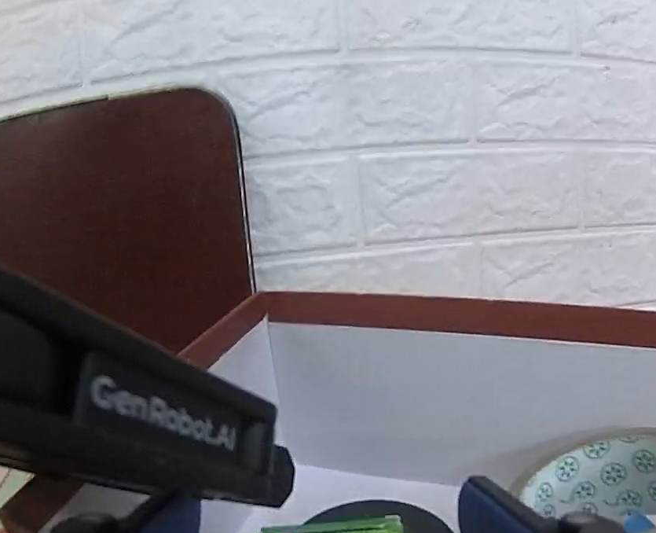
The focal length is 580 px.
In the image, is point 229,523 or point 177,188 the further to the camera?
point 177,188

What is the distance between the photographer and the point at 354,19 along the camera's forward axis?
407 millimetres

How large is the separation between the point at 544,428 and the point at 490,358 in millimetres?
44

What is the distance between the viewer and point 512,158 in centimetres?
44.2

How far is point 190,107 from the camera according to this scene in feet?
1.267

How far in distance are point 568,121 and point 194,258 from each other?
12.27 inches

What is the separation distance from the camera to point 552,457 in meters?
0.227

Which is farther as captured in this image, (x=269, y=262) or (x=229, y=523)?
(x=269, y=262)

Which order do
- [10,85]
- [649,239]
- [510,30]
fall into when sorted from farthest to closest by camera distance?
[649,239]
[510,30]
[10,85]

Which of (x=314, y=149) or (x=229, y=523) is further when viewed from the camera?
(x=314, y=149)

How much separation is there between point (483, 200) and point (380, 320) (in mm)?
218

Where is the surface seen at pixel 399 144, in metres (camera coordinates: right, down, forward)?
(0.053, -0.092, 0.430)

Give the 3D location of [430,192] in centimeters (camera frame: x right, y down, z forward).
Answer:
(7.7, -5.7, 44.1)

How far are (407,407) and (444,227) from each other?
20.6cm

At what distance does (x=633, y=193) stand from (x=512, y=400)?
304mm

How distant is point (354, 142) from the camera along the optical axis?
1.397ft

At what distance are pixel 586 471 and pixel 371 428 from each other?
0.358 feet

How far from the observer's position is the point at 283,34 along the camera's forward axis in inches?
15.88

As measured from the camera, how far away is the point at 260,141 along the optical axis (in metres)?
0.417

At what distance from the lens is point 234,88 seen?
1.335ft

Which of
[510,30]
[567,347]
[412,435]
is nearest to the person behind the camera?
[567,347]

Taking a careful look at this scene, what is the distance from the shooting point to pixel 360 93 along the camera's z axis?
0.419 m

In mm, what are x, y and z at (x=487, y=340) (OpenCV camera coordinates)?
(71, 31, 251)
